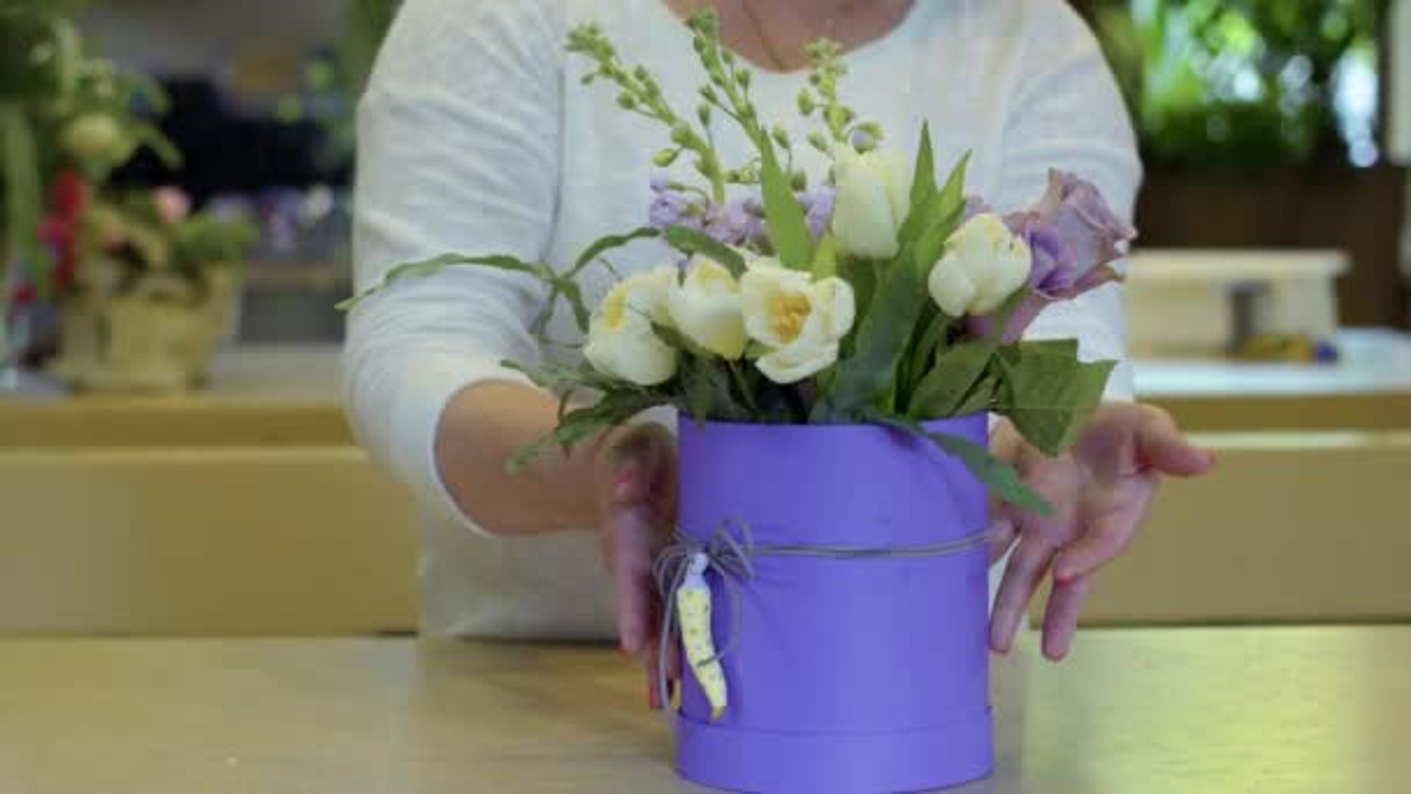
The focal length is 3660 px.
Measure how far the green leaf near (892,319) and the decorative tag near (702,634) are from each other.
a: 0.72 meters b: 0.38 meters c: 0.20 meters
Answer: c
Quick question, how long is the decorative tag near (702,634)?
a: 0.17 meters b: 0.09 meters c: 0.04 meters
Answer: b
